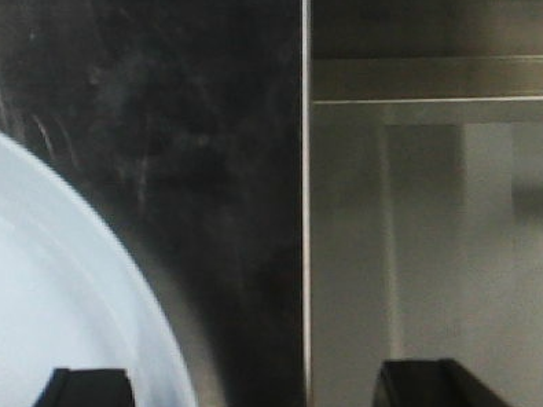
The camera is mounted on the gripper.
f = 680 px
What distance is the surface at (403,41) from the camera at in mm?
Approximately 601 mm.

Could you figure out which of the surface at (35,118) and the surface at (447,24) is farther away?
Probably the surface at (447,24).

Check whether the distance from the camera to the surface at (128,399) is below 200 mm.
yes

Need depth of the surface at (227,39) from the camera. I need it in mm.
164 mm.

the depth at the surface at (110,195) in mm?
Maybe 154 mm.

Could you estimate how far the surface at (279,282) is from the camera in mm?
Somewhere near 148 mm.

